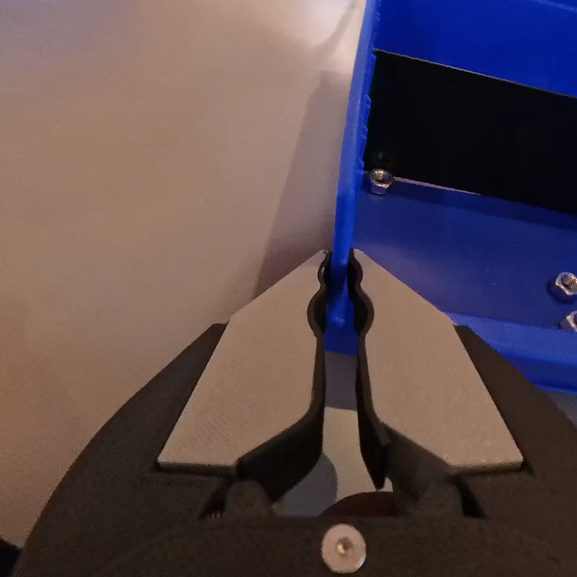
**Question:** Say which is nearer to the lens: the point at (527, 227) or the point at (282, 134).
**Answer:** point at (527, 227)

**Question:** Range to the point at (533, 72) (m)?
**Answer:** 0.293

**Question:** How far away does the black divider seen at (524, 137) sit from the point where this was shot (m)?
**Answer:** 0.207

**Question:** So how far away from us is the point at (98, 108) in this picture (m)?
**Answer:** 0.279

